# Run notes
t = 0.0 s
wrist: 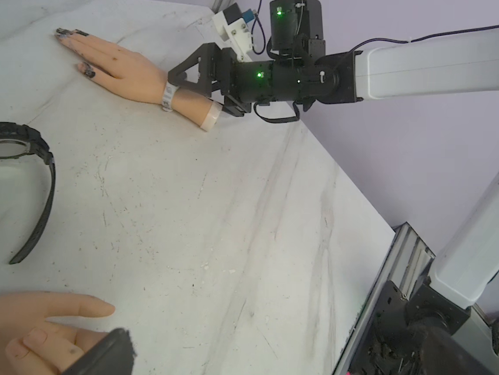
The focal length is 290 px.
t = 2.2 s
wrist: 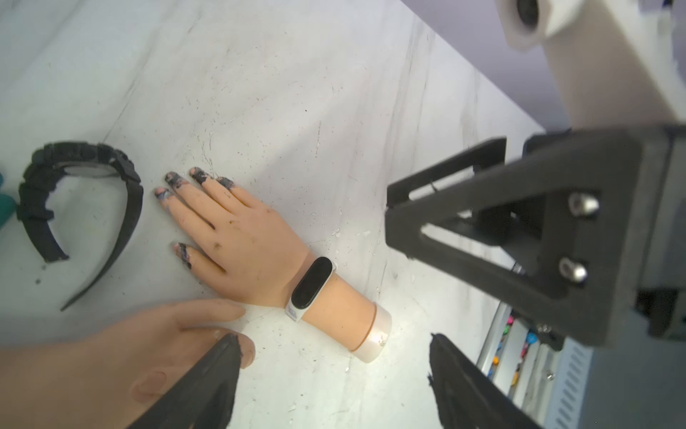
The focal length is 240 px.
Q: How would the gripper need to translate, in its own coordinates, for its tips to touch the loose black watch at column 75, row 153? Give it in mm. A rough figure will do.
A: Move the gripper 213 mm left, 40 mm up and 132 mm forward.
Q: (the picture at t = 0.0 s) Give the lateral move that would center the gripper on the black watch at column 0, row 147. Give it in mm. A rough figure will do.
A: Estimate: 300 mm left.
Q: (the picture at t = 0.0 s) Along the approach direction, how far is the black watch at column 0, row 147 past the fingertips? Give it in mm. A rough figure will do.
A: Close to 233 mm.
